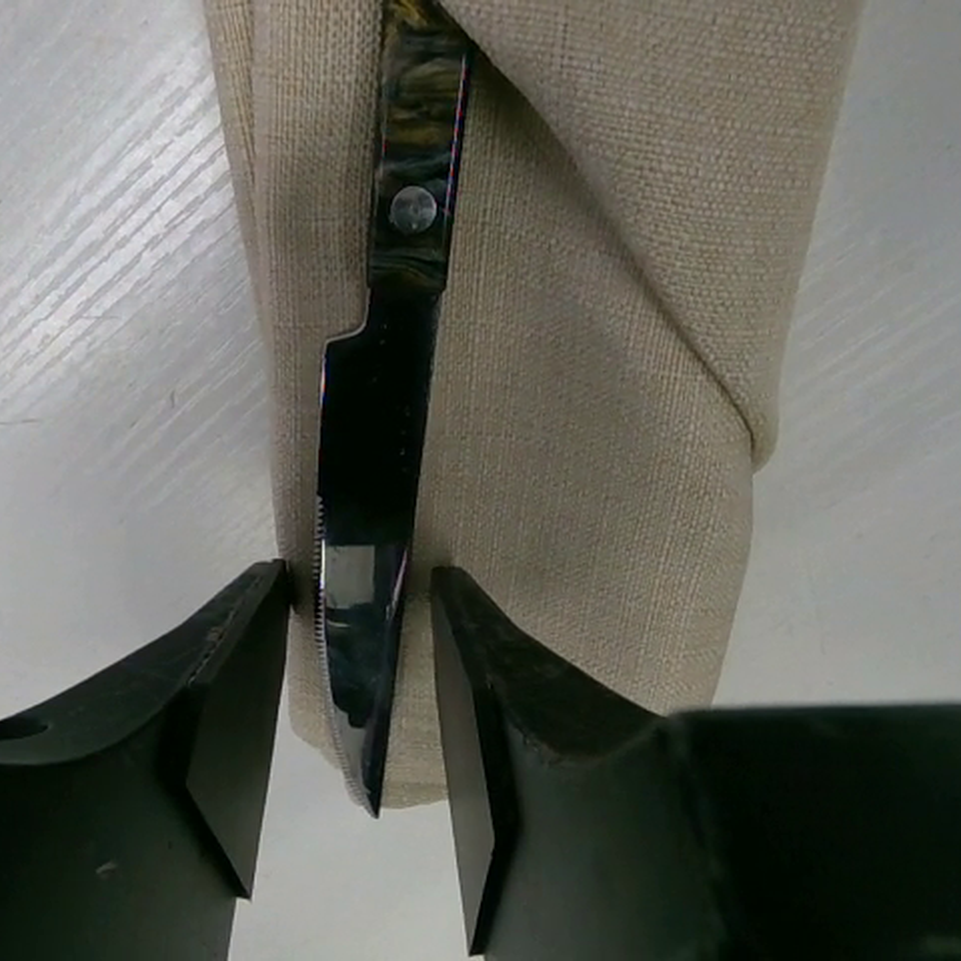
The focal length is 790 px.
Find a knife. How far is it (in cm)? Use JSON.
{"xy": [375, 375], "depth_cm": 11.6}
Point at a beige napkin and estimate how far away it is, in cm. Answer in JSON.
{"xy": [651, 135], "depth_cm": 9.8}
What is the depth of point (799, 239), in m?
0.114
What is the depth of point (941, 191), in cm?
12.7
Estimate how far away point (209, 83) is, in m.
0.121
